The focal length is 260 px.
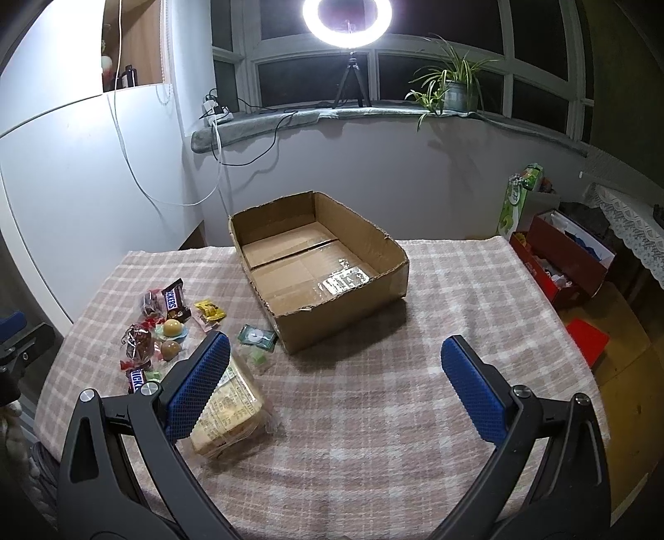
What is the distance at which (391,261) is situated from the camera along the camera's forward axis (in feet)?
1.043

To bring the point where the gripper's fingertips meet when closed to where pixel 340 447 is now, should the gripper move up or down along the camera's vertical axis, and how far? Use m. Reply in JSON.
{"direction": "down", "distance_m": 0.119}

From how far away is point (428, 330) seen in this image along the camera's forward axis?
271mm

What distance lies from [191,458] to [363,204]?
78.2cm

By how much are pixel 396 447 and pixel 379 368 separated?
8.6 centimetres

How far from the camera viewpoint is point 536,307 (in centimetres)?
26.8

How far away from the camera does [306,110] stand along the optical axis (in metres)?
0.665

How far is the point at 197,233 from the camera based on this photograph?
0.859 m

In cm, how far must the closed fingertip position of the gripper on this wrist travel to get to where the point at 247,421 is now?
12.2

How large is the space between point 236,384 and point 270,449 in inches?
2.63

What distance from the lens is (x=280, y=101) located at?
125.5cm

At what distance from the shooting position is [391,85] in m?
1.165

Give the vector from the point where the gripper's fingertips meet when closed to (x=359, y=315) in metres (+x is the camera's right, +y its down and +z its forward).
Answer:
(0.027, 0.021, 0.145)

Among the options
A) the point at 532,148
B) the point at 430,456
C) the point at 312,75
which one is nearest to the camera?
the point at 430,456

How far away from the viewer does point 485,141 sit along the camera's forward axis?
647 mm

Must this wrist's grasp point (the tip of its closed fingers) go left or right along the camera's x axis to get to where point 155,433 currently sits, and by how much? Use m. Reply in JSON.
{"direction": "left", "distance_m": 0.048}

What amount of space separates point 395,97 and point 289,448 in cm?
155.8

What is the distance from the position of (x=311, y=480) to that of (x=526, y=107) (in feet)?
6.521

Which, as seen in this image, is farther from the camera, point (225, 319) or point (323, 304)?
point (225, 319)

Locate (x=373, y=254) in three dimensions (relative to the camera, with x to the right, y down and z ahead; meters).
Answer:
(0.055, -0.010, 0.351)

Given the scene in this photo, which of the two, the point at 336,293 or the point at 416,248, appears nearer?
the point at 336,293

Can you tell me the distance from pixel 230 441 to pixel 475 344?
261mm

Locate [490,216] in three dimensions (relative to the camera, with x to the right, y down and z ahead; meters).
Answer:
(0.578, -0.168, 0.807)

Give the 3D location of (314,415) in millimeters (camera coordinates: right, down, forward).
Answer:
(-17, 137, 201)

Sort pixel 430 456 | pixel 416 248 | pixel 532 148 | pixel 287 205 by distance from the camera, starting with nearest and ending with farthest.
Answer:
1. pixel 430 456
2. pixel 416 248
3. pixel 287 205
4. pixel 532 148

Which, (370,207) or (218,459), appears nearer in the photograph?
(218,459)

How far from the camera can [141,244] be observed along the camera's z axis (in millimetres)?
524
